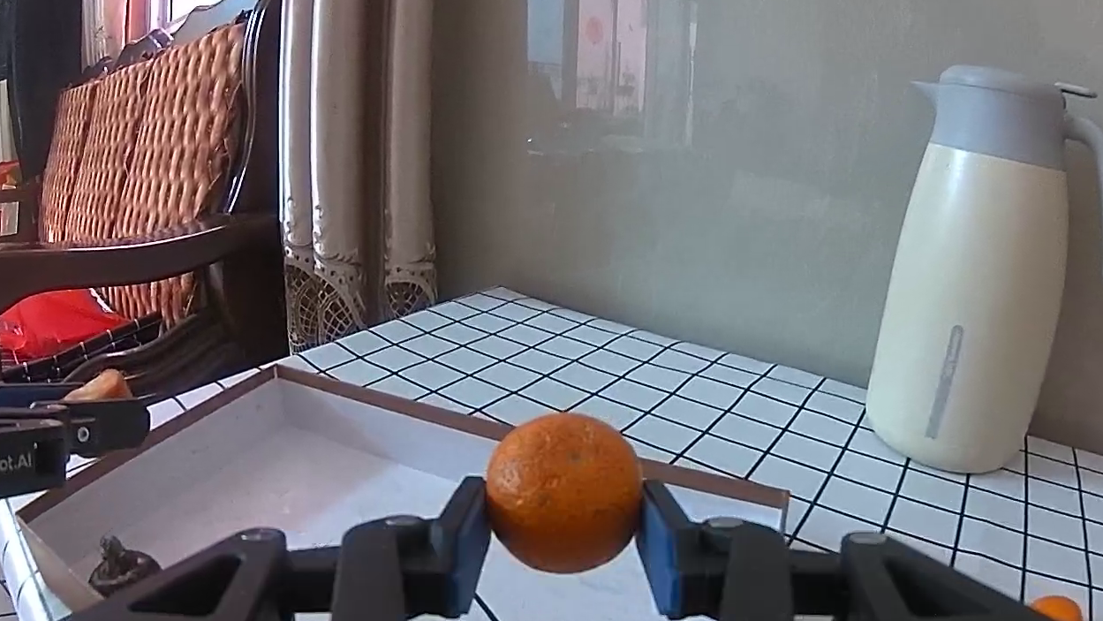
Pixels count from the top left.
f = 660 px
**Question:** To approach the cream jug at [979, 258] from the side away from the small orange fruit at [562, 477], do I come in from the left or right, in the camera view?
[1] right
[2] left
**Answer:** 1

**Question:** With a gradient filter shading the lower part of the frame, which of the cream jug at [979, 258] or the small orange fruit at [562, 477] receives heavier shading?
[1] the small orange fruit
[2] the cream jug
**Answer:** 1

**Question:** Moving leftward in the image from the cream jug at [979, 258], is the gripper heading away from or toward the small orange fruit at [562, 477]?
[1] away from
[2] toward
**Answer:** 2

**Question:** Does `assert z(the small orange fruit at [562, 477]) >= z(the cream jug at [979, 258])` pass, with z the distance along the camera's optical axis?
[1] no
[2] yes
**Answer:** 1

